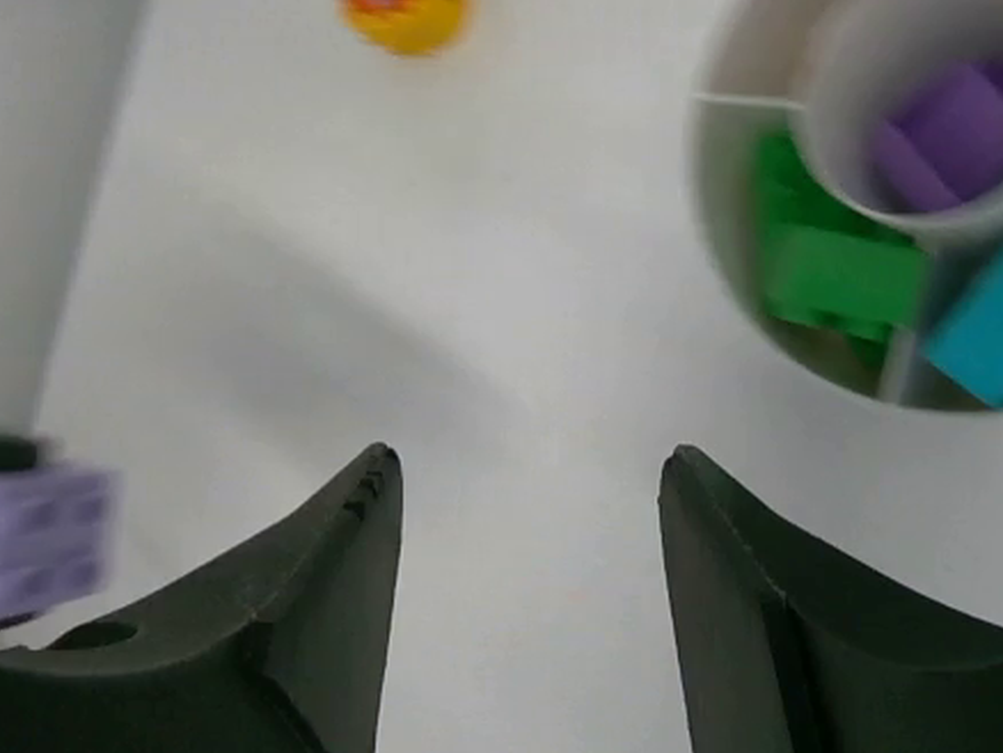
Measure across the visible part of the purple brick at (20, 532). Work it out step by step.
Physical span: about 3.2 cm
Edges: (20, 474), (20, 614)
Span in pixels = 614 - 474 = 140 px
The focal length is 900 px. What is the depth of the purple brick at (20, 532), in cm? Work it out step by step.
Distance from the camera = focal length * physical span / span in pixels = 900 * 3.2 / 140 = 20.6 cm
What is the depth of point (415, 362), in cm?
45.2
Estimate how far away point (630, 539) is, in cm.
37.0
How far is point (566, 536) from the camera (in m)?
0.39
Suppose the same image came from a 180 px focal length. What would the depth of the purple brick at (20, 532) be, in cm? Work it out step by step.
Distance from the camera = focal length * physical span / span in pixels = 180 * 3.2 / 140 = 4.1 cm
